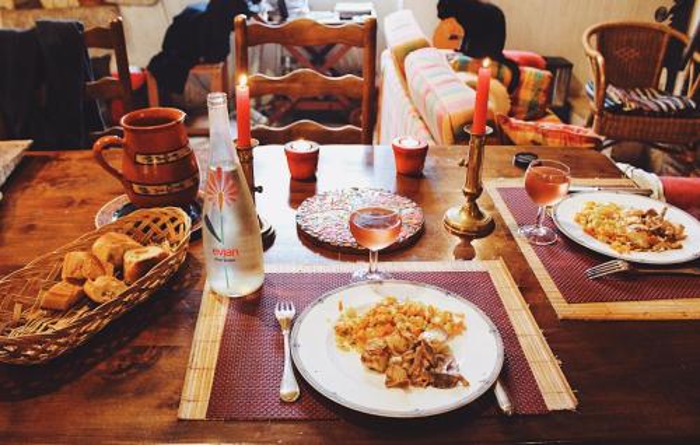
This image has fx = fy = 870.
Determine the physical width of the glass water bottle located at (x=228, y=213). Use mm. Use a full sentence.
For the glass water bottle located at (x=228, y=213), the width is 75 mm.
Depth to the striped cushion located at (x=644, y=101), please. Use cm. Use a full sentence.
The striped cushion located at (x=644, y=101) has a depth from the camera of 344.1 cm.
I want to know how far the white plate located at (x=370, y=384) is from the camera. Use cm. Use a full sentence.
The white plate located at (x=370, y=384) is at a depth of 109.5 cm.
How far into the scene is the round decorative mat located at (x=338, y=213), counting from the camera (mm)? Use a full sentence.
The round decorative mat located at (x=338, y=213) sits 1476 mm from the camera.
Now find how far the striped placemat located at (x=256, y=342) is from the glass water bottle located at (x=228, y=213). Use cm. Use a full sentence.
The estimated distance from the striped placemat located at (x=256, y=342) to the glass water bottle located at (x=228, y=213) is 18.6 cm.
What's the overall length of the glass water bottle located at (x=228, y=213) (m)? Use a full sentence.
The longest side of the glass water bottle located at (x=228, y=213) is approximately 0.288 m.
